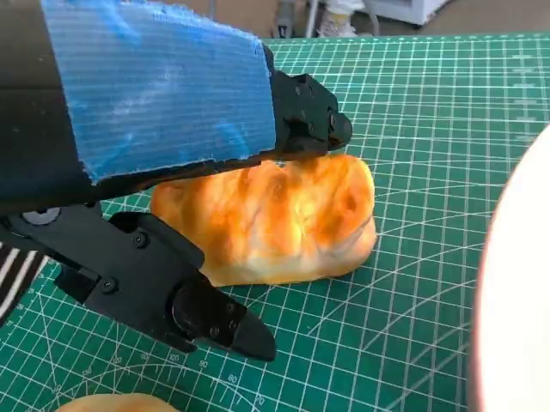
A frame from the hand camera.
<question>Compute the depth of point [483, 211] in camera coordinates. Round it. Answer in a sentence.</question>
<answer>Along the camera's viewing axis, point [483, 211] is 16 cm out.</answer>
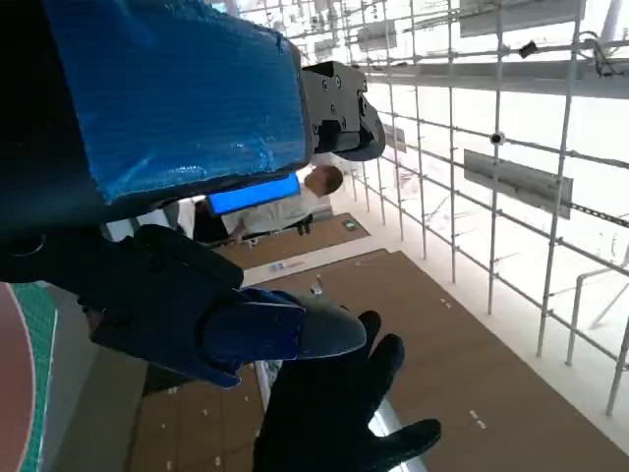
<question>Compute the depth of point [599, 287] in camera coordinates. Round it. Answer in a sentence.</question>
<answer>Along the camera's viewing axis, point [599, 287] is 254 cm out.</answer>
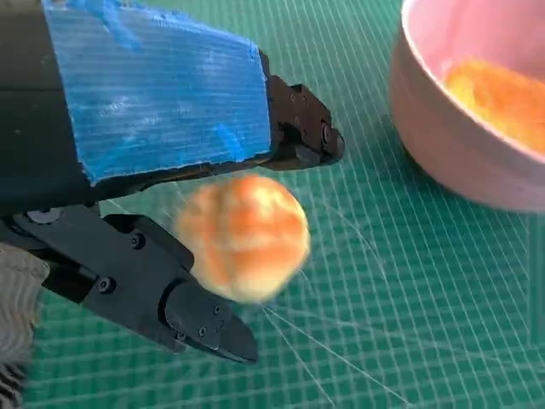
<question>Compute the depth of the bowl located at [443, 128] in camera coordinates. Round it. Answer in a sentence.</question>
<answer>Along the camera's viewing axis, the bowl located at [443, 128] is 17 cm out.</answer>
